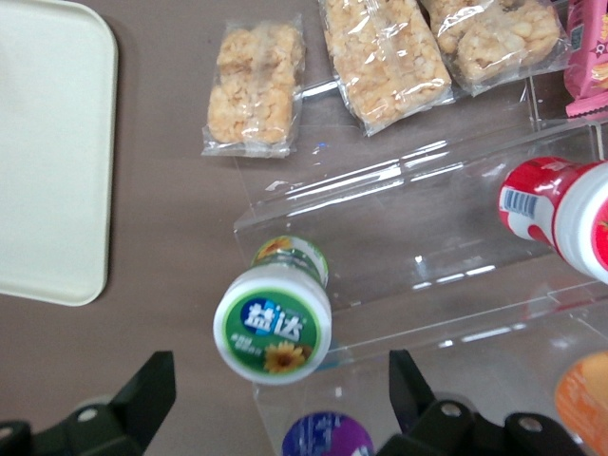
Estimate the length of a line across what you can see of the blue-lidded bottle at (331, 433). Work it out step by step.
Actual size ≈ 4.3 cm
Endpoints: (287, 433), (368, 433)
Size in pixels = 368 - 287 = 81 px
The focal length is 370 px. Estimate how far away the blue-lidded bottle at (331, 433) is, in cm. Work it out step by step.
Distance = focal length * actual size / size in pixels = 370 * 4.3 / 81 = 19.6 cm
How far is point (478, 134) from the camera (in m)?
0.30
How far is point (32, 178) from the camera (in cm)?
33.6
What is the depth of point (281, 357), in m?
0.17
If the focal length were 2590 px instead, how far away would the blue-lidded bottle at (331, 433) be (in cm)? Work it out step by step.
Distance = focal length * actual size / size in pixels = 2590 * 4.3 / 81 = 137.5 cm
